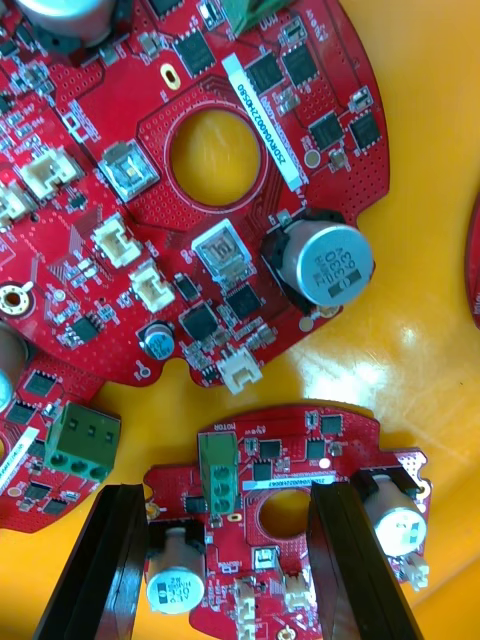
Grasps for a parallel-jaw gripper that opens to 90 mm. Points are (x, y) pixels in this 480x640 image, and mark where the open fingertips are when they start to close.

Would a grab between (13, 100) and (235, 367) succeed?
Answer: No

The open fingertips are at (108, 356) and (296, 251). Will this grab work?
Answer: No

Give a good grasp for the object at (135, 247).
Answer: [[90, 292], [174, 221]]

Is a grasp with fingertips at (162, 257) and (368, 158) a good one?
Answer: No

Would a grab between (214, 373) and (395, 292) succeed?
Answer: No

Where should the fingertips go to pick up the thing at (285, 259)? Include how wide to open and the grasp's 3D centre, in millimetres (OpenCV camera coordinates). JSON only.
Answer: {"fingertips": [[225, 355], [366, 139]], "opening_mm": 54, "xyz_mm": [13, -12, 84]}

